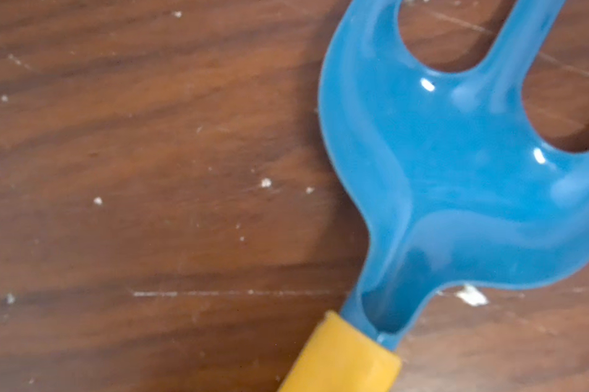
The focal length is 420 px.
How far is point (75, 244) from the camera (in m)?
0.10
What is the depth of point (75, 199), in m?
0.10
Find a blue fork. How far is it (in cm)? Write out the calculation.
Position in the image: (483, 207)
Edges: (321, 72), (582, 265)
Apparent size = sqrt((582 - 321)**2 + (265 - 72)**2) = 325 px
Real size ~ 7.1 cm
Distance = focal length * real size / apparent size = 420 * 7.1 / 325 = 9.2 cm
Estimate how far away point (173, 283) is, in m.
0.10
